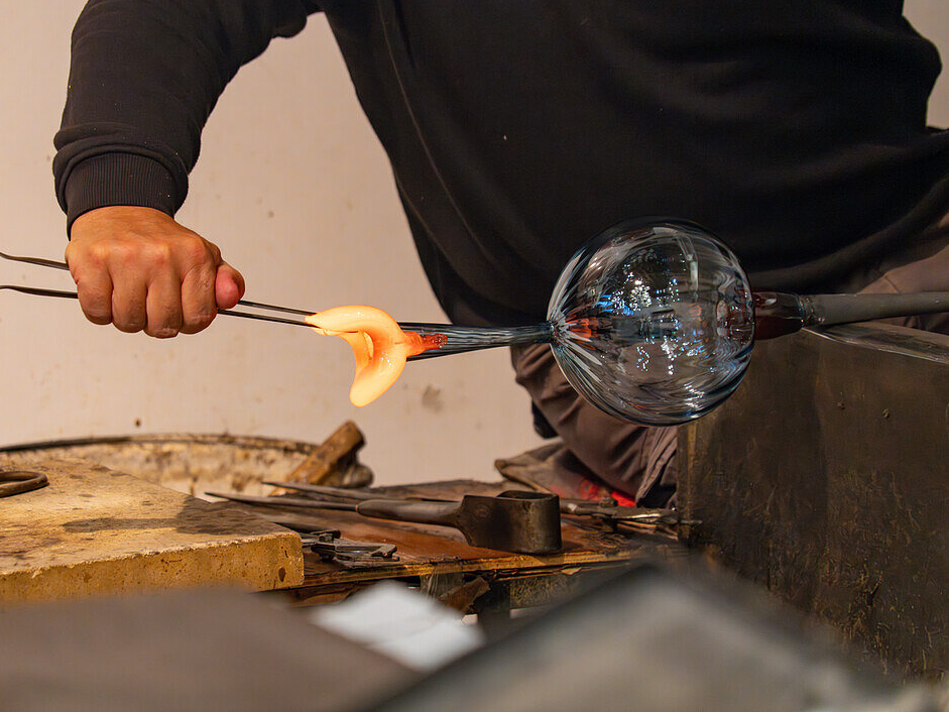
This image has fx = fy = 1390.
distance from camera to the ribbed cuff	851 mm
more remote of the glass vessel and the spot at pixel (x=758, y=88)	the spot at pixel (x=758, y=88)
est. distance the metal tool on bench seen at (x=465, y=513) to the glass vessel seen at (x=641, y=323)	175 mm
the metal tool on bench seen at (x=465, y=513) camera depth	828 mm
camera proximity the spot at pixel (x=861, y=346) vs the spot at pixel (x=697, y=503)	the spot at pixel (x=861, y=346)
